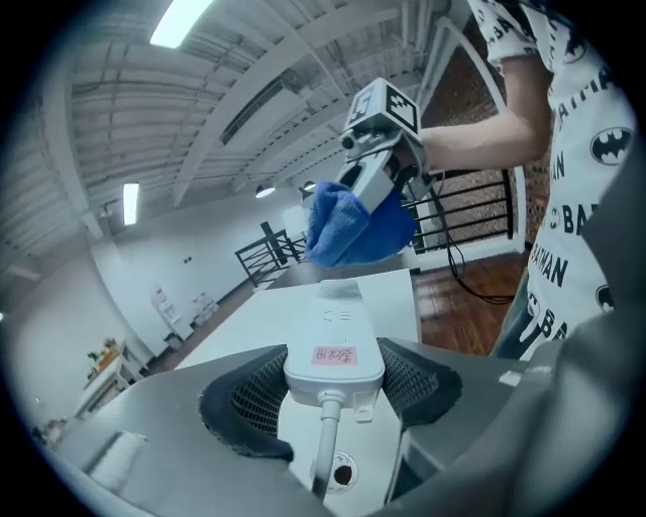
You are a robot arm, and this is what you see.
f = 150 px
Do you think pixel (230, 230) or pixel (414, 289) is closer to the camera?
Pixel (414, 289)
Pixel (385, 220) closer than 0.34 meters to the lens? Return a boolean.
True
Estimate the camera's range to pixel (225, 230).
3.69 meters
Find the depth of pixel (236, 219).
3.99 meters
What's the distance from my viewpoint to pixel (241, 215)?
4.13 meters
